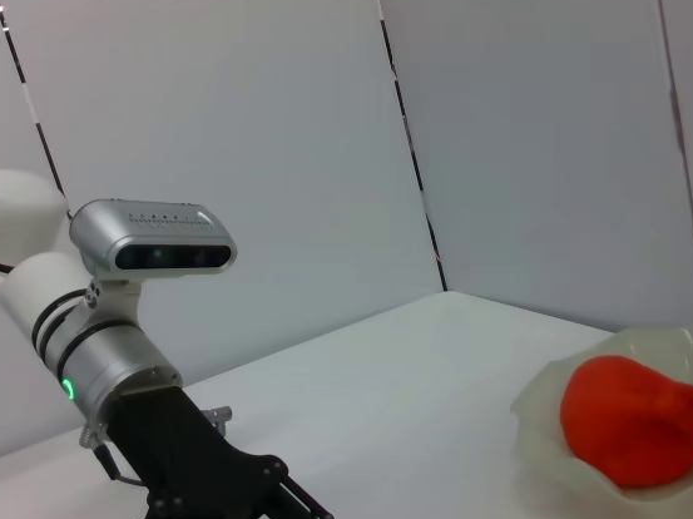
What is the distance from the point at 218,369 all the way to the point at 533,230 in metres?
0.399

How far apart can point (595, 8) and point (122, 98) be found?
489 mm

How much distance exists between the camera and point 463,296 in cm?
93.4

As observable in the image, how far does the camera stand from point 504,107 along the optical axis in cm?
75.3

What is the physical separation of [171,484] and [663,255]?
445mm

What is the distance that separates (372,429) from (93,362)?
0.274 metres

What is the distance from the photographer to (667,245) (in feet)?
2.030

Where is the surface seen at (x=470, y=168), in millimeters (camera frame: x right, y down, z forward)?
(138, -101, 840)

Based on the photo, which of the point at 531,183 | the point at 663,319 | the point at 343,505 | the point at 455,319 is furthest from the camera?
the point at 455,319

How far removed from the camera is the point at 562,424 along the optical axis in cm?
46.8

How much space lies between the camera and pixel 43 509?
25.45 inches

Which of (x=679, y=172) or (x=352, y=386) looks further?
(x=352, y=386)

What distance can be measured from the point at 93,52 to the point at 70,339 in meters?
0.460

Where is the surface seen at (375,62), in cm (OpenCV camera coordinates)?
(3.4, -23.5, 90.7)

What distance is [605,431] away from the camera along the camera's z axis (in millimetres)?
441

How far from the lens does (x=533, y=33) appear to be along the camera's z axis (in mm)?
683

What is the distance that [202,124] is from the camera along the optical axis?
85.3 cm

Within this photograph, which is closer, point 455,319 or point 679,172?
point 679,172

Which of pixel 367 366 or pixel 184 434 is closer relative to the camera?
pixel 184 434

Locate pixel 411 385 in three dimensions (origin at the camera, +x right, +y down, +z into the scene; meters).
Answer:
(0.060, 0.117, 0.701)

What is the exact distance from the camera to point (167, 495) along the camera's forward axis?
1.204 feet

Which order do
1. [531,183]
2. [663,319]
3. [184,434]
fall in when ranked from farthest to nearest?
[531,183] > [663,319] > [184,434]

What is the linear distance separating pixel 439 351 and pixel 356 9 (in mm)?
413
